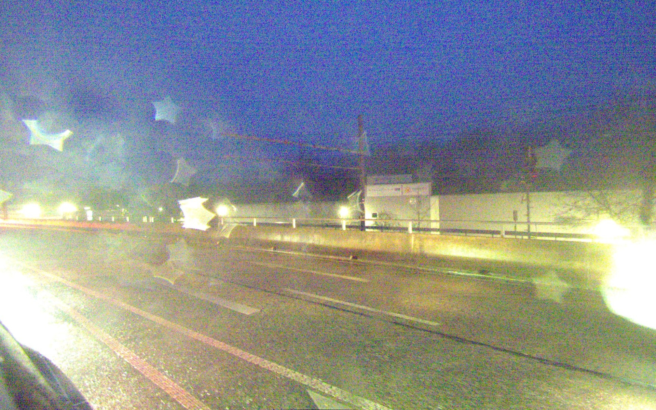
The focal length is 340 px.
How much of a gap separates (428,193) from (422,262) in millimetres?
43261

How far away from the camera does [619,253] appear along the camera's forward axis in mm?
5985

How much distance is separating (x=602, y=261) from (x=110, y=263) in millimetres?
11714

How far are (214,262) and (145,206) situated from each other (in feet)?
232

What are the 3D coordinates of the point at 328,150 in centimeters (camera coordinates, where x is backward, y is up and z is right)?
(-2671, 408, 46)

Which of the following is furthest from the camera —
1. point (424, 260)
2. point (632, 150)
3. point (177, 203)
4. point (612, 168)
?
point (177, 203)

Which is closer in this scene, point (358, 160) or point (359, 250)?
point (359, 250)

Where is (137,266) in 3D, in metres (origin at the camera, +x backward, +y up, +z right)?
(-9.31, -1.66, -5.06)

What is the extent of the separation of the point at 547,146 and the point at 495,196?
3121cm

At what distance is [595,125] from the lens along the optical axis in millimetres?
24201

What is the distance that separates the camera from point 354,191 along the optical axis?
5309cm

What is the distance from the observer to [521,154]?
13961 millimetres

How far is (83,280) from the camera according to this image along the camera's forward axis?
7.39m

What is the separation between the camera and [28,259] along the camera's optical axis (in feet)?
36.9

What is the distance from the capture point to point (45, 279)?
7619 mm

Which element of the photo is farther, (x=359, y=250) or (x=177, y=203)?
(x=177, y=203)

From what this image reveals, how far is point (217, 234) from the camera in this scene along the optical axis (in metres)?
14.7

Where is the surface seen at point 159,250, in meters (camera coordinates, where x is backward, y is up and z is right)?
(-13.05, -1.73, -6.26)

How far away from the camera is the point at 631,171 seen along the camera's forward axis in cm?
2185

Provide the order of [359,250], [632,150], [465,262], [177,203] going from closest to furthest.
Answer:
[465,262], [359,250], [632,150], [177,203]

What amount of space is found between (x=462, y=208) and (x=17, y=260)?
4152 centimetres

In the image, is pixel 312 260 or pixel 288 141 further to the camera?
pixel 288 141

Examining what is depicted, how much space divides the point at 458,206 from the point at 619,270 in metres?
38.3
